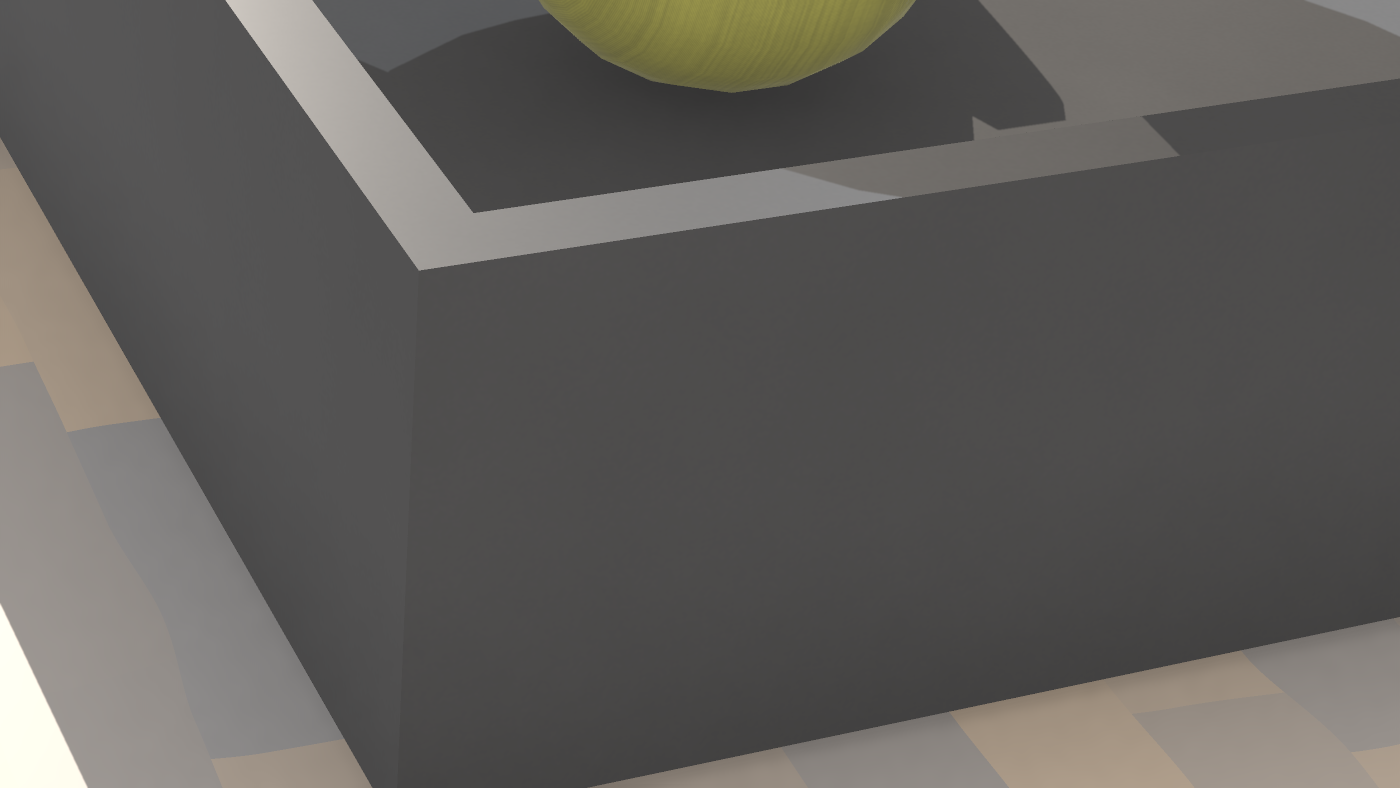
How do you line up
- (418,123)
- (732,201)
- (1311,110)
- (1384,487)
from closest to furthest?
(732,201), (1311,110), (1384,487), (418,123)

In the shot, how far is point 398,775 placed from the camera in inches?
17.02

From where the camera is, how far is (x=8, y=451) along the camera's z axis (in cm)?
50.2

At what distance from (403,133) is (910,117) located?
18.3 centimetres

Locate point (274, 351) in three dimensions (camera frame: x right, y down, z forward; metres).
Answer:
(-0.051, -0.005, 0.452)

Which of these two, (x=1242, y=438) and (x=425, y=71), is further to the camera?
(x=425, y=71)

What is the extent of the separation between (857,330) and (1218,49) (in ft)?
0.698

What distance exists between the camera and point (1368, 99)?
0.448 m

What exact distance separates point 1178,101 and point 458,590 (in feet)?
0.725

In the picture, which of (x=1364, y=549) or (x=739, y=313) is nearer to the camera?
(x=739, y=313)

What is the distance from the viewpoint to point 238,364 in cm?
46.7

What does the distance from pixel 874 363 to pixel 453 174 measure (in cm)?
15.0

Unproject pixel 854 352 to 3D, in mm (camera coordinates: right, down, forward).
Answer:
(18, -5, 428)

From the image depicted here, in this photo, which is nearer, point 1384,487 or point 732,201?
point 732,201

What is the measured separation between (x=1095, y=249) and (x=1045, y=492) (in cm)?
3.3

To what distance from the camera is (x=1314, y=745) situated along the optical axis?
46.8 centimetres

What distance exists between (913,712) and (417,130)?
15.6cm

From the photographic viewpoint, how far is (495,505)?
1.370 ft

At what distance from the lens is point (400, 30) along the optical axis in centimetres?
60.4

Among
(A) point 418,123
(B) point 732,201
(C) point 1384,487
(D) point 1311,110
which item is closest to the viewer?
(B) point 732,201

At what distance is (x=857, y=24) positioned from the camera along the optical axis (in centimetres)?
56.8

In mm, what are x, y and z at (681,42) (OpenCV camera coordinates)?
(-3, -53, 564)

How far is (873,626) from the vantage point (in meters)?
0.451
